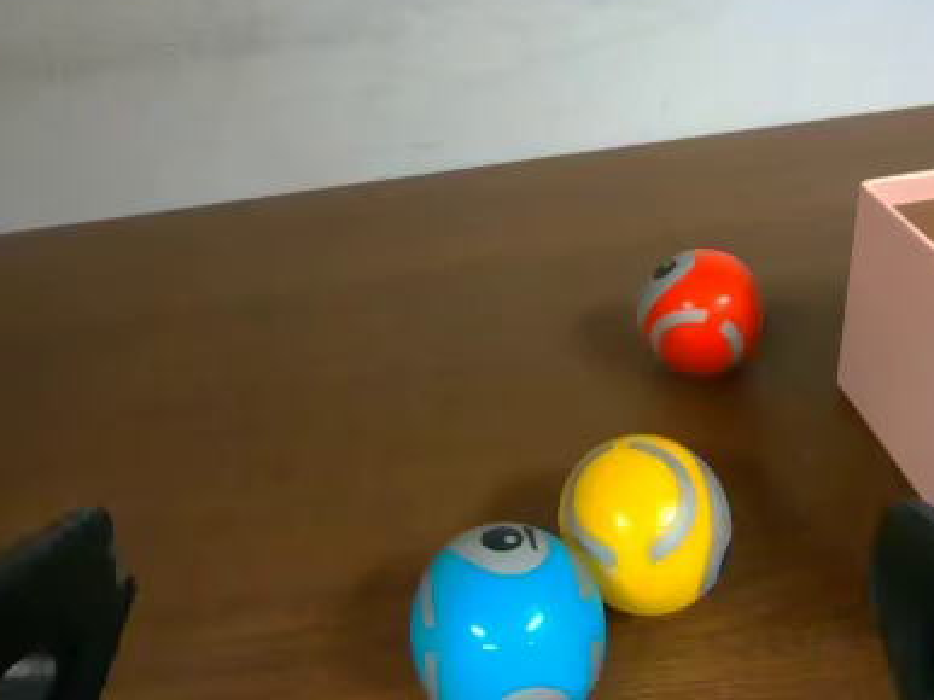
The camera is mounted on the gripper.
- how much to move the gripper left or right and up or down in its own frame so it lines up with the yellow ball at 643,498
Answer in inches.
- It's 1.7 inches to the right and 4.1 inches down in the gripper's frame.
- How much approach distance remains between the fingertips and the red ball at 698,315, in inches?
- Something like 9.2 inches.
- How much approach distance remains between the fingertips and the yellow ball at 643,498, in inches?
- Something like 4.8 inches.
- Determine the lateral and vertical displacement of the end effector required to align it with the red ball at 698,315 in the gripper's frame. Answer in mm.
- To line the gripper up with the red ball at 698,315 in its own frame, it should move 86 millimeters to the right and 101 millimeters down.
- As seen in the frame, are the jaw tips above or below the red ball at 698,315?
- In the frame, the jaw tips are below the red ball at 698,315.
